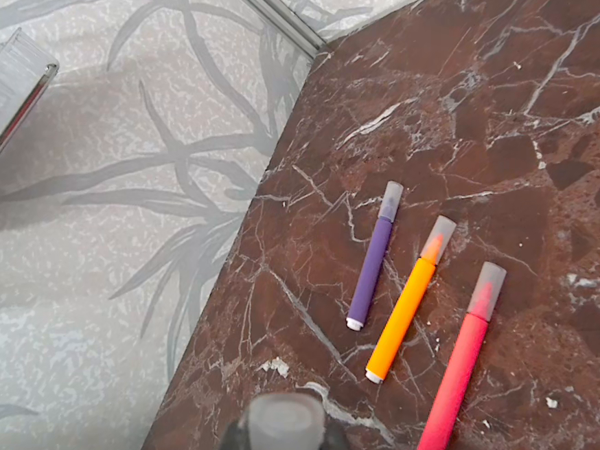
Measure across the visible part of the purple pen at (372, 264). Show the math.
Physical span ~ 13.6 cm
Opposite edges: (353, 329), (397, 183)
Span in the image = sqrt((397 - 353)**2 + (329 - 183)**2) = 152 px
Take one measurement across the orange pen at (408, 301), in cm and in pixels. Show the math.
Physical span ~ 13.6 cm
Opposite edges: (371, 381), (447, 218)
Span in the image = sqrt((447 - 371)**2 + (381 - 218)**2) = 180 px
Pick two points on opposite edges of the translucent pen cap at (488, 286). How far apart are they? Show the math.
Physical span ~ 3.6 cm
Opposite edges: (478, 315), (496, 264)
Span in the image = sqrt((496 - 478)**2 + (315 - 264)**2) = 54 px
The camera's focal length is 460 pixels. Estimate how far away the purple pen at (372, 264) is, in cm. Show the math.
Depth = focal length * physical span / span in the image = 460 * 13.6 / 152 = 41.2 cm
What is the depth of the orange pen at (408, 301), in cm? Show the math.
Depth = focal length * physical span / span in the image = 460 * 13.6 / 180 = 34.8 cm
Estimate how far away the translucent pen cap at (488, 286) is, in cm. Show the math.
Depth = focal length * physical span / span in the image = 460 * 3.6 / 54 = 30.7 cm
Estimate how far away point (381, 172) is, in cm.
49.8
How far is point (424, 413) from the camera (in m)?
0.327
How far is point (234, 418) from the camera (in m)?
0.493
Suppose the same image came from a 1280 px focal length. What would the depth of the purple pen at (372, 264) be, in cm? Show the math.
Depth = focal length * physical span / span in the image = 1280 * 13.6 / 152 = 114.5 cm
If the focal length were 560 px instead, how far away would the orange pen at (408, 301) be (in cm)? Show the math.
Depth = focal length * physical span / span in the image = 560 * 13.6 / 180 = 42.3 cm
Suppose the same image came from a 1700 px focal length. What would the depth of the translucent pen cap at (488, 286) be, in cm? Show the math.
Depth = focal length * physical span / span in the image = 1700 * 3.6 / 54 = 113.3 cm
